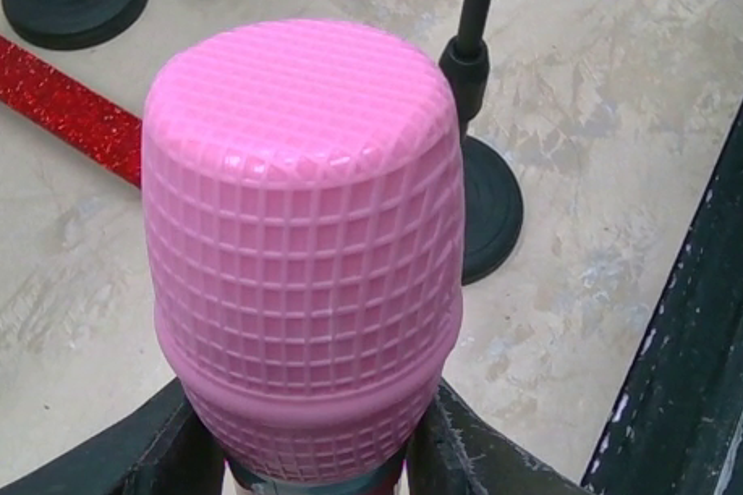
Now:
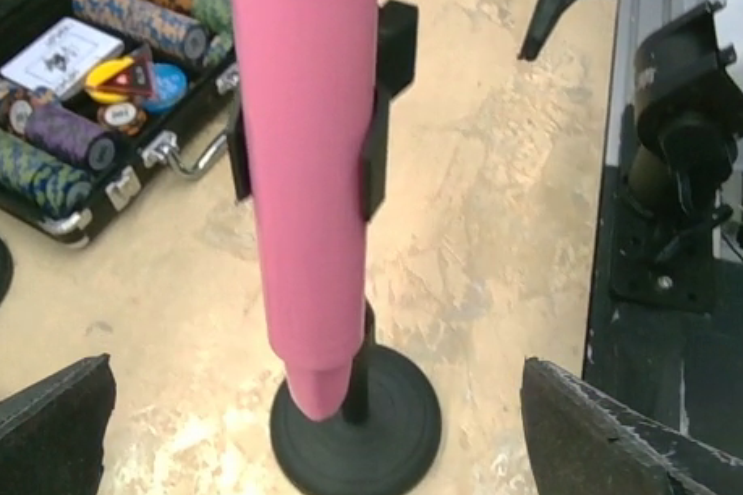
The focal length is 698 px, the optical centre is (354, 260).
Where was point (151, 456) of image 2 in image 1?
hidden
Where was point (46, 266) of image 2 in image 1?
out of view
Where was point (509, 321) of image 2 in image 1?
[632, 148]
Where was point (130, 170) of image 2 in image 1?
out of view
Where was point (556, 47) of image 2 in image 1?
out of view
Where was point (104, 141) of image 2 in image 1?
out of view
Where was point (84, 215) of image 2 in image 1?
out of view
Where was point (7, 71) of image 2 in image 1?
out of view
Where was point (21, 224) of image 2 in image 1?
out of view
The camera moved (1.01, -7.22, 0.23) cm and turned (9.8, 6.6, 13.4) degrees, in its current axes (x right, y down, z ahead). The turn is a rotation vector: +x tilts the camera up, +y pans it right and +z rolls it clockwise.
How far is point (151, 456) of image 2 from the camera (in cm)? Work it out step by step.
In image 1: hidden, so can't triangulate
Depth ~ 44.4 cm
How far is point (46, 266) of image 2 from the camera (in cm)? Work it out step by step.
In image 1: out of view, so can't triangulate
Depth ~ 53.0 cm
